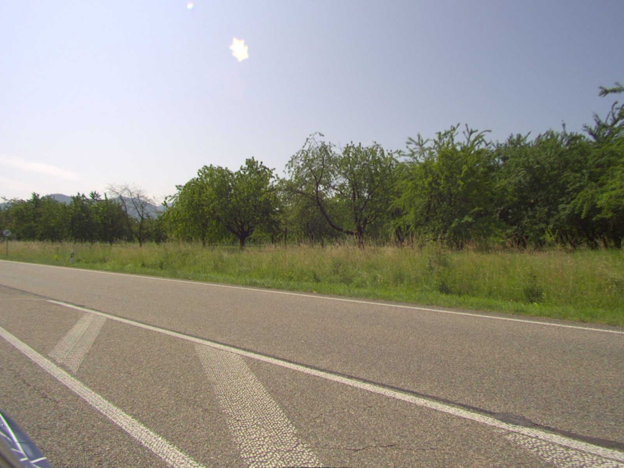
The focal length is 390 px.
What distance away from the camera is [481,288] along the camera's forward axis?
9.83m

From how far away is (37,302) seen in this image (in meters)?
9.56

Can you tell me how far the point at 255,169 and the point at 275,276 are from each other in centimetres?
1785

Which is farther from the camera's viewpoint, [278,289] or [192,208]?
[192,208]

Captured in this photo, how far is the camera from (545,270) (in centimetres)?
970

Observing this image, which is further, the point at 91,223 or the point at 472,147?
the point at 91,223

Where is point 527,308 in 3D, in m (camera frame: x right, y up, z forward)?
(4.17, -1.40, 7.49)

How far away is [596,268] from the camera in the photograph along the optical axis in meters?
9.16

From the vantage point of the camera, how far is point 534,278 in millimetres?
9617

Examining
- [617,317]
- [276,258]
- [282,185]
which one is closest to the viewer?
[617,317]

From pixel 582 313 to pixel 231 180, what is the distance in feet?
76.8

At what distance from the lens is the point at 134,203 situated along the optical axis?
6073cm

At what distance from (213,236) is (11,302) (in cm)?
2213

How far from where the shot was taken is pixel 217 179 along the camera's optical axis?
90.3ft

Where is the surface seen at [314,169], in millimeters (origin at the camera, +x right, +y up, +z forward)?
(170, 4463, 27734)

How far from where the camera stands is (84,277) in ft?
52.3

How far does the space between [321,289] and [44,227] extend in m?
68.6

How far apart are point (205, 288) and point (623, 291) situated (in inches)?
417

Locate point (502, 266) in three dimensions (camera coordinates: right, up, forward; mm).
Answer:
(5380, -895, 10957)

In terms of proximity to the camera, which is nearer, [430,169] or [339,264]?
[339,264]

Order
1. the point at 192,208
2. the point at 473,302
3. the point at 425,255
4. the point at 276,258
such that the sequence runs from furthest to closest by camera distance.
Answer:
the point at 192,208
the point at 276,258
the point at 425,255
the point at 473,302

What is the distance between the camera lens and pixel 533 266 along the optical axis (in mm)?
10215

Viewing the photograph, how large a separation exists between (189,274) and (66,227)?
5398 centimetres
